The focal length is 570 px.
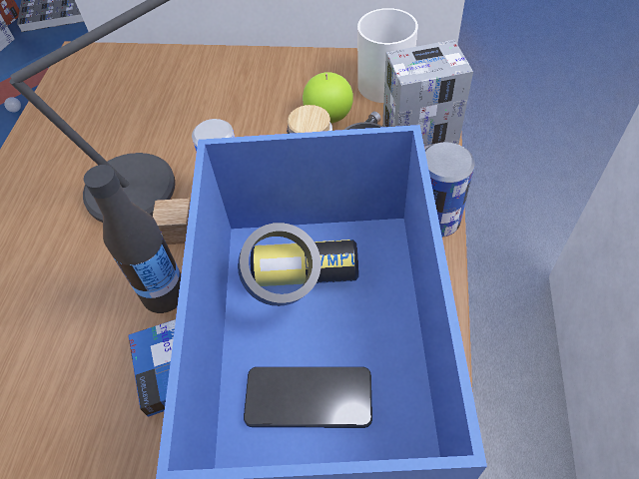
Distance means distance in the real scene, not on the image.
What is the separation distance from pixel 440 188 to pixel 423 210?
8.5cm

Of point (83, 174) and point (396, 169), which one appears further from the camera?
point (83, 174)

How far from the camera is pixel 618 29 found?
7.140ft

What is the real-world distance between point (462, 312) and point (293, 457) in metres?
0.269

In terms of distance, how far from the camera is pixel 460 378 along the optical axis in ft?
1.581

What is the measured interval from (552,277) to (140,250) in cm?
123.6

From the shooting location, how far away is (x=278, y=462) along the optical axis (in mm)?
612

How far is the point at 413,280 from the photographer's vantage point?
729 mm

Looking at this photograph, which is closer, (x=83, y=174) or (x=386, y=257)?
(x=386, y=257)

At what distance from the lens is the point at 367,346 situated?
68.3 cm

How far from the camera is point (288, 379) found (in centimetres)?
65.6

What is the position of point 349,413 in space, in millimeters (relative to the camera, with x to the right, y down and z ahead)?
(34, 193, 630)

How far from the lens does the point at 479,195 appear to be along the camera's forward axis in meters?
1.748

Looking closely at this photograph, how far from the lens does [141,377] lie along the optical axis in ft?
2.128

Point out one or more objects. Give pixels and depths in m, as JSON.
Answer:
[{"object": "phone", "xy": [309, 397], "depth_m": 0.643}, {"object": "mug", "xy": [374, 53], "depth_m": 0.861}, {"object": "block", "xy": [172, 219], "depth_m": 0.758}]

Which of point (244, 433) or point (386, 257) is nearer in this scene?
point (244, 433)

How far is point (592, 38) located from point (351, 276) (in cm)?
193.4

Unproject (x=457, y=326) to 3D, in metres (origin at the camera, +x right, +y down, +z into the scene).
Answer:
(0.124, 0.079, 0.510)
